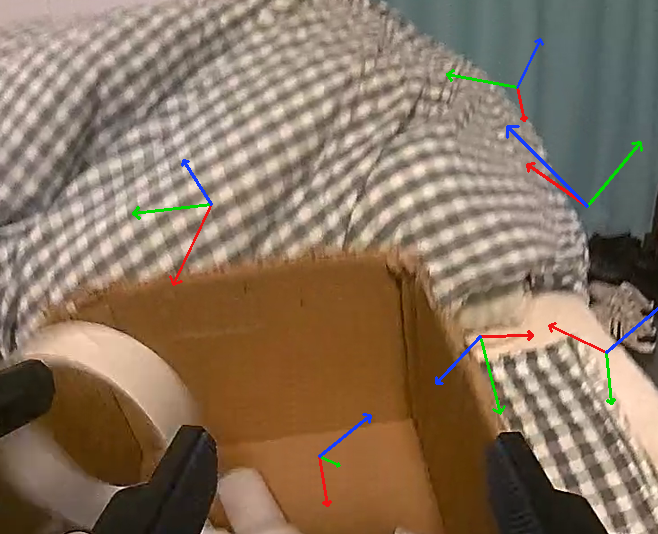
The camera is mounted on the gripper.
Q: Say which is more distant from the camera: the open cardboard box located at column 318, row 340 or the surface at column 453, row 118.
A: The surface at column 453, row 118.
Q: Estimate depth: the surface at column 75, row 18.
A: 45.9 centimeters.
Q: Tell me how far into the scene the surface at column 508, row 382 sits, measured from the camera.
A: 39.7 centimeters.
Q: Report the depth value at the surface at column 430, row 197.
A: 41.5 centimeters.
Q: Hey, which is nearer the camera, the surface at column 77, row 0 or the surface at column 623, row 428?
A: The surface at column 623, row 428.
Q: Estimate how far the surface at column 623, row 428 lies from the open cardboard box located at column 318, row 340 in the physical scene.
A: 22.3 centimeters.
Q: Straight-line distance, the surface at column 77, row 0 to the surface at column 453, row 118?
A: 100.9 centimeters.
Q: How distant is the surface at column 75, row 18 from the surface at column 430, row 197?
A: 37.7 centimeters.
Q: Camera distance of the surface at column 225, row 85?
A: 43.9 centimeters.
